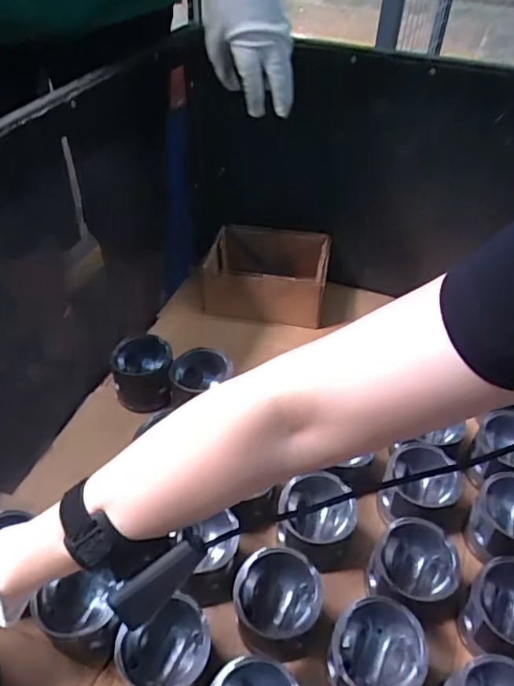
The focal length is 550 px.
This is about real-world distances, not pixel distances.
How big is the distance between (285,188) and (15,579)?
83.2cm

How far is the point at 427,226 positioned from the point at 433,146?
11.7 centimetres

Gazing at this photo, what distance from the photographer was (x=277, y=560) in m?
0.552

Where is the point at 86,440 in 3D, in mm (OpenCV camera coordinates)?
(-233, 133, 751)

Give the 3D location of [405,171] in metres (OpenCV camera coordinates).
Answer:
(0.217, -0.250, 0.799)

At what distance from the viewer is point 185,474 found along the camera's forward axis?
344 mm

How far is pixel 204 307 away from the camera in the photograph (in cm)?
89.0

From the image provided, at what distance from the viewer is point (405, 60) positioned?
2.377 feet

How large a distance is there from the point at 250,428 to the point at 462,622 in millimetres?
384

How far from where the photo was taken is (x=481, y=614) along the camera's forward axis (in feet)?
1.741

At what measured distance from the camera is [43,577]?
0.365 meters

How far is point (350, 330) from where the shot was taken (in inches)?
12.75

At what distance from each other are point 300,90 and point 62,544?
0.686 meters

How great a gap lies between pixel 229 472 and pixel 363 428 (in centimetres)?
9.1

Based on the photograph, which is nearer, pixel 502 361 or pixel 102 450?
pixel 502 361

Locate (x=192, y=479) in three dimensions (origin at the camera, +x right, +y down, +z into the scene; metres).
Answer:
(-0.040, 0.086, 0.344)

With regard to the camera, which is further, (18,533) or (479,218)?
(479,218)

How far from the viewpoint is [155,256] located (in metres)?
1.120

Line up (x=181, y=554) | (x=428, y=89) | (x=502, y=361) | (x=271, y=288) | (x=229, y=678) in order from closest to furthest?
(x=502, y=361) < (x=181, y=554) < (x=229, y=678) < (x=428, y=89) < (x=271, y=288)

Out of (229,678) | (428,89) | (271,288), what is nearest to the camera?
(229,678)

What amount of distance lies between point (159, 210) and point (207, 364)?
383 mm

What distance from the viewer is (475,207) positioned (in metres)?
0.768

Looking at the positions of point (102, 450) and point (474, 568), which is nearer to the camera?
point (474, 568)
